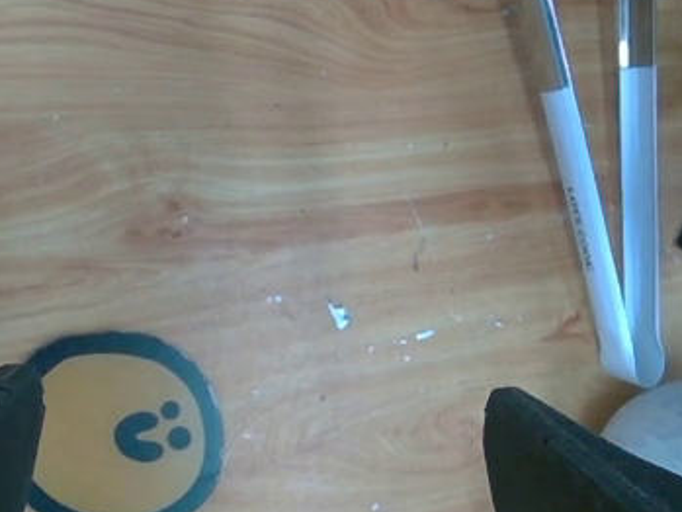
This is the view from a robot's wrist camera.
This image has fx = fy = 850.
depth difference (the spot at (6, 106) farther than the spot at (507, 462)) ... 17.6 centimeters
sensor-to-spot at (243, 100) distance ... 34.7 centimeters
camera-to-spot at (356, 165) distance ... 36.7 centimeters
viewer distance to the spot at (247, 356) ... 34.8 centimeters
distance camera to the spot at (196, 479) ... 33.8 centimeters
